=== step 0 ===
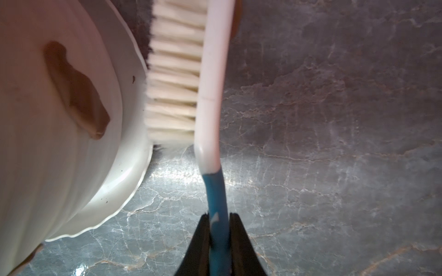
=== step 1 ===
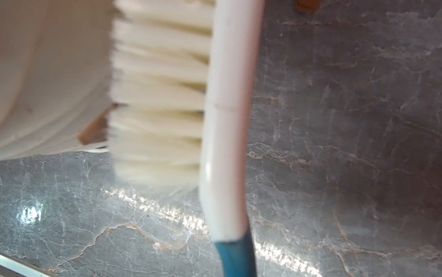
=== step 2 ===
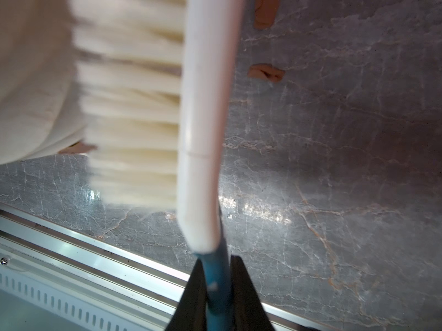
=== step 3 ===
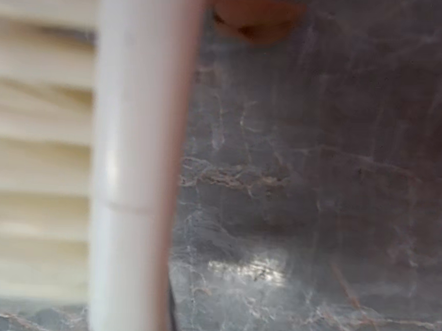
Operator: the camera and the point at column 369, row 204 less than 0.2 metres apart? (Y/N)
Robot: Y
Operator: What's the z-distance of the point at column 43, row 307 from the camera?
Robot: 0.15 metres
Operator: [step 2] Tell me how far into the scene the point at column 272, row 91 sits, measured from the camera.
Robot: 0.17 metres
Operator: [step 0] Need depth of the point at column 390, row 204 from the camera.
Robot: 0.17 metres
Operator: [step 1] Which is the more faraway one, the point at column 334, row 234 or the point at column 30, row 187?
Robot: The point at column 30, row 187
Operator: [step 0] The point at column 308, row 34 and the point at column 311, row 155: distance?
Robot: 0.10 metres
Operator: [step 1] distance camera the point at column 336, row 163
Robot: 0.18 metres
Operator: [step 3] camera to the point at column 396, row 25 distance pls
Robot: 0.13 metres
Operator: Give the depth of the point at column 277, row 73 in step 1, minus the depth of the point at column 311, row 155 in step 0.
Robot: 0.03 metres
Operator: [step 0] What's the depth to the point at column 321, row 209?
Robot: 0.17 metres
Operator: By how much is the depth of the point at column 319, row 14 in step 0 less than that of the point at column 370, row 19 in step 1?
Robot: 0.04 metres
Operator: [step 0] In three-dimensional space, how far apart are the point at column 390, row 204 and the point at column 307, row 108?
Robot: 0.14 metres
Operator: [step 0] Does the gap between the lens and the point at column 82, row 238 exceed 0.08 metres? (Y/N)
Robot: Y
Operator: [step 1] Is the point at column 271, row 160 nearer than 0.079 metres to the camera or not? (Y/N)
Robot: N
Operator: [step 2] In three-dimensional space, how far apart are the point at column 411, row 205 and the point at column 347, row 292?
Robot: 0.10 metres
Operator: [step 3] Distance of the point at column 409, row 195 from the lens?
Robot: 0.14 metres
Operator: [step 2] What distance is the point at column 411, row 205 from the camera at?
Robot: 0.16 metres
